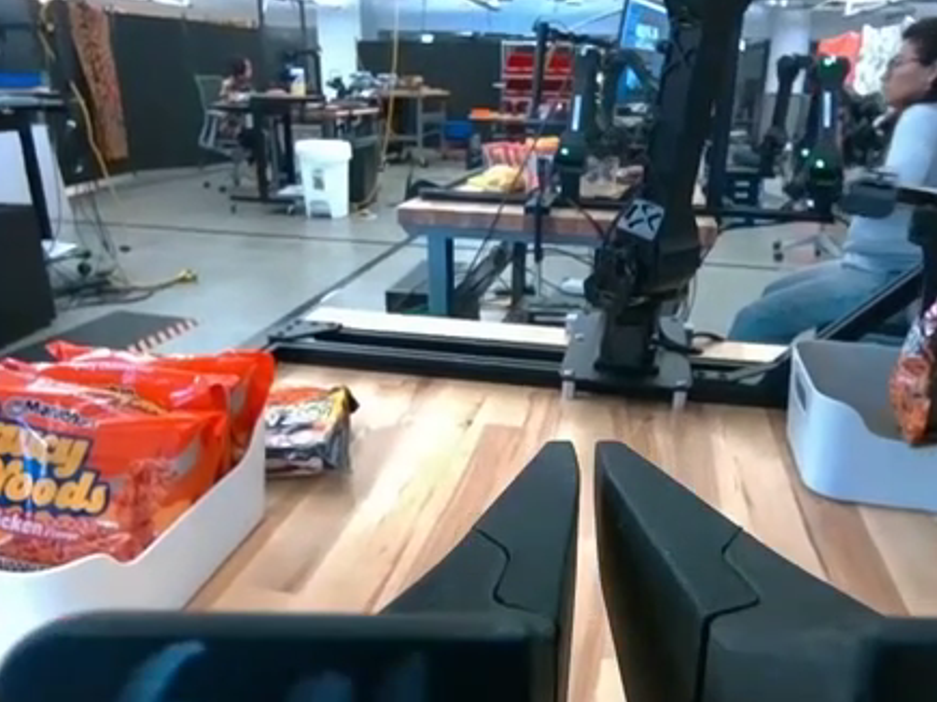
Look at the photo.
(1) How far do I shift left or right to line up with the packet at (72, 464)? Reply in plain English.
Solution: Just about 252 millimetres left.
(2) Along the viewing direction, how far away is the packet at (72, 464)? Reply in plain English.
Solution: I'd say 366 millimetres.
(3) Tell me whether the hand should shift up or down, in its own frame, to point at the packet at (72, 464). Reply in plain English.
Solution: The gripper should go down.
